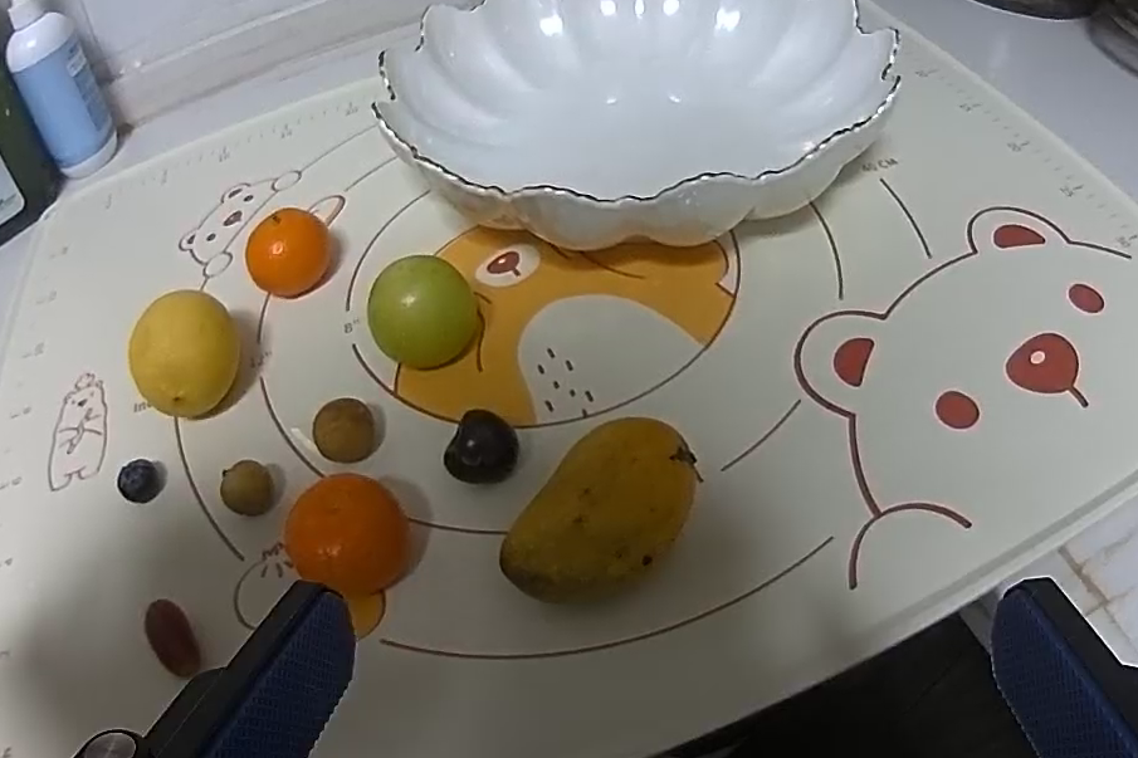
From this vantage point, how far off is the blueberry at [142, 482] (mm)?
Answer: 281 mm.
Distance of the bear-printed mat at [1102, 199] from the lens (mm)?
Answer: 412 mm.
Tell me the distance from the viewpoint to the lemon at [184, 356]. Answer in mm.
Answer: 287 mm.
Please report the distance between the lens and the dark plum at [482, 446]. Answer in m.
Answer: 0.282 m.
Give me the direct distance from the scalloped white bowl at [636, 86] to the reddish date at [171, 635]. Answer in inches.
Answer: 15.9 in.
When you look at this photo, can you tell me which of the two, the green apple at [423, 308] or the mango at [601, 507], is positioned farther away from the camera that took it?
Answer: The green apple.
